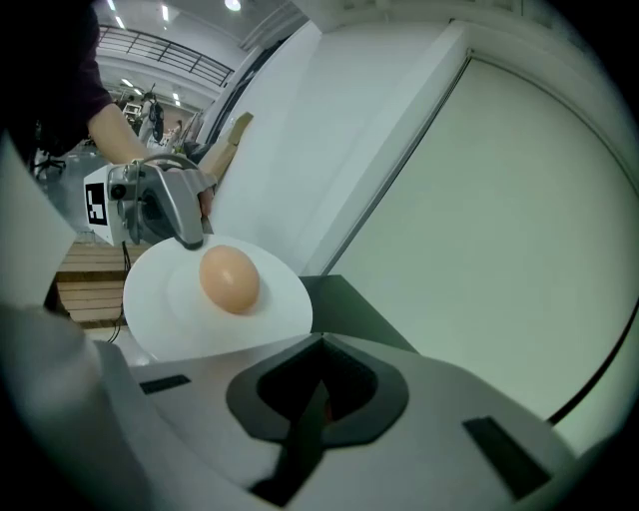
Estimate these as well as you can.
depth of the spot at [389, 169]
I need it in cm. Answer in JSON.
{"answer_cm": 56.1}
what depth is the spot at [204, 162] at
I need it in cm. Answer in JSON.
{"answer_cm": 129.3}
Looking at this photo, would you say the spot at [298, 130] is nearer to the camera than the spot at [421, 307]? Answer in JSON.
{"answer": false}
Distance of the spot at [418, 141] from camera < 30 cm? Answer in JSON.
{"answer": false}
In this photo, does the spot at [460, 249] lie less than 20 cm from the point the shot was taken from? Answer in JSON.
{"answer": false}
